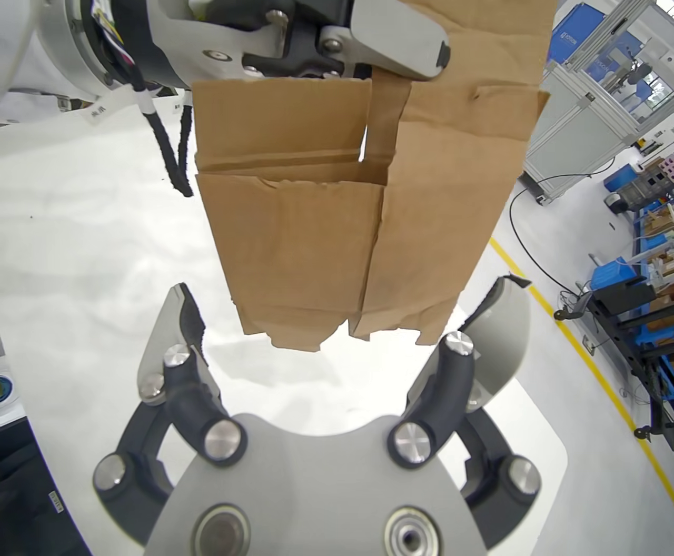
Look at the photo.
The distance from the camera to the carton seen at (295, 247) is 13 centimeters.
Ranking point (547, 230) and point (246, 358) by depth, the farther comes out as point (547, 230).
The depth of point (579, 266) is 214 centimeters.
In the comparison between point (49, 135) and point (174, 457), the closer to the camera is point (174, 457).
Looking at point (72, 500) and point (94, 58), the one further back is point (72, 500).
The distance separating point (49, 135) and the carton seen at (295, 247) is roughly 51 centimeters.
